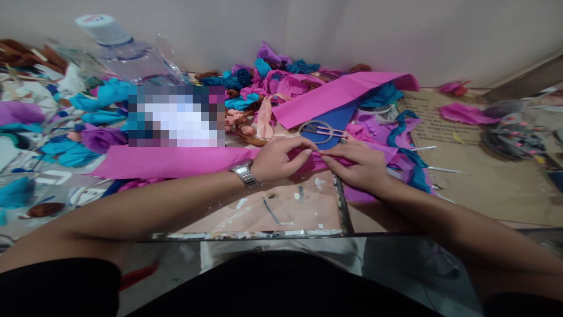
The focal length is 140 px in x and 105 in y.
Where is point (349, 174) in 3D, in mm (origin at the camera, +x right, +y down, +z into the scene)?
(113, 35, 238)

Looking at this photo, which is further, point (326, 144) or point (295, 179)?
point (326, 144)

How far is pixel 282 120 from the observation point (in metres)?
0.344

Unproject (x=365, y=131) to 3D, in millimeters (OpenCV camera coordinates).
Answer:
(210, -96, 356)

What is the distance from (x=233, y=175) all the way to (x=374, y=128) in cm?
38.1

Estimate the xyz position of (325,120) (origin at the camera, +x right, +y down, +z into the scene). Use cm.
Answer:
(10.6, -13.4, 35.5)

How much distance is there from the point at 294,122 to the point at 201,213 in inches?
12.72

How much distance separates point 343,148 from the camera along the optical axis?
237 mm

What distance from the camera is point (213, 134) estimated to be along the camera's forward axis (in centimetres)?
27.4

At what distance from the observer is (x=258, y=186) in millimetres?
287

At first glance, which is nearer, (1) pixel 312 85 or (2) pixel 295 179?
(2) pixel 295 179

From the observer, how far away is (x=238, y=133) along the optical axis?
1.099 ft

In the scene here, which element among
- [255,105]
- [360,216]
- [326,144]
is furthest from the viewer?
[255,105]

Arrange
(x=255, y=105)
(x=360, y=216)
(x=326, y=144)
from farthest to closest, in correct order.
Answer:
(x=255, y=105), (x=326, y=144), (x=360, y=216)

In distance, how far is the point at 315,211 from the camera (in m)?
0.271

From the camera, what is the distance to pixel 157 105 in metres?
0.213

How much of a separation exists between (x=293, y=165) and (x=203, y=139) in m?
0.182

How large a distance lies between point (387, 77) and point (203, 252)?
2.698ft

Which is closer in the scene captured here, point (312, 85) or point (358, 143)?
point (358, 143)

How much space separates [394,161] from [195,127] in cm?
42.3

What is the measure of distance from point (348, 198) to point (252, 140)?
0.882 feet

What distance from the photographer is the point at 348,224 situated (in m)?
0.264

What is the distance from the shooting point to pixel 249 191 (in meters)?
0.281
